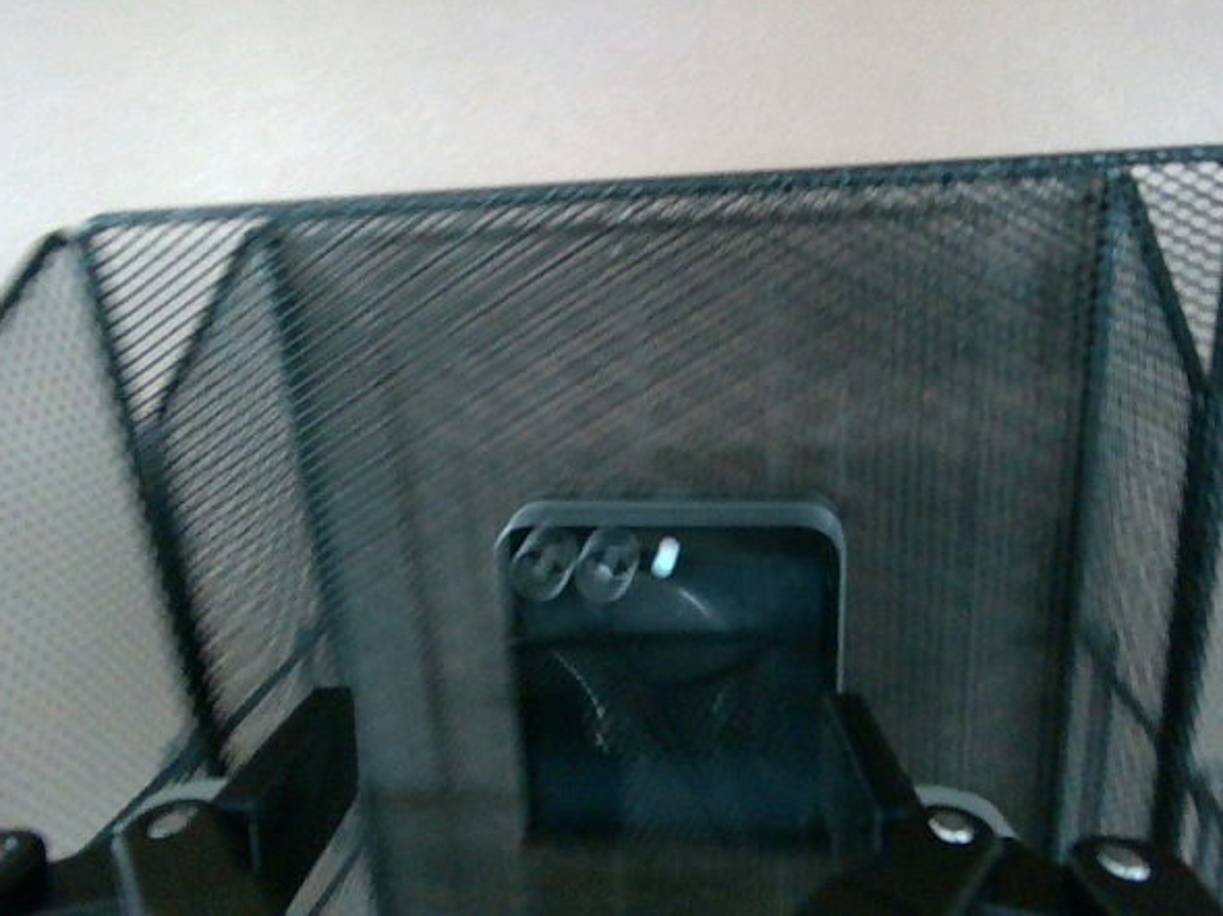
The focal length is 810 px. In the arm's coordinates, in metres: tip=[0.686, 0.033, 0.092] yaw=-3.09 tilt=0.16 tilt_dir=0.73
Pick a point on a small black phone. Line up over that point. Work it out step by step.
Small black phone: pixel (672, 647)
Spot straight below the gripper: (637, 581)
Gap right in the image ≈ 0.010 m
Gap up in the image ≈ -0.021 m
Image right, in the arm's axes = (cos(yaw), sin(yaw)) = (cos(-3.09), sin(-3.09)) = (-0.999, -0.052)
Image up, in the arm's axes = (-sin(yaw), cos(yaw)) = (0.052, -0.999)
Move = gap right · image right + gap up · image up = 0.010 · (-0.999, -0.052) + (-0.021) · (0.052, -0.999) = (-0.011, 0.020) m
Target = tip + move = (0.686, 0.033) + (-0.011, 0.020) = (0.675, 0.053) m
Length of the move = √((-0.011)² + 0.020²) = 0.023 m
Lined up before moving (within 0.02 m)? 0.023 ≥ 0.02, so no
